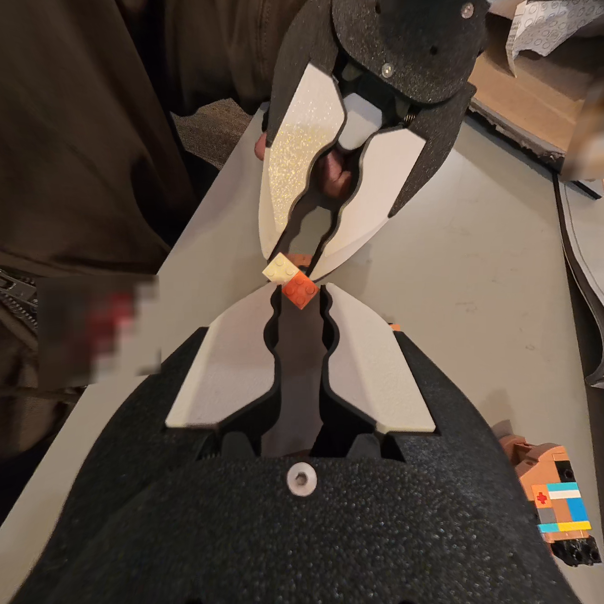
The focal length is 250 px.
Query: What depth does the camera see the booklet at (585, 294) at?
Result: About 18.7 centimeters.
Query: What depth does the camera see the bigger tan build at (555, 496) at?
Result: About 12.6 centimeters.
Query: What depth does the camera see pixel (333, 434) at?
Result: About 16.2 centimeters.
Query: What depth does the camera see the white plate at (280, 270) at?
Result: About 14.7 centimeters.
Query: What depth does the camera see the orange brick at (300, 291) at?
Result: About 14.3 centimeters.
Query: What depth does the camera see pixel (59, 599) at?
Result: About 3.6 centimeters.
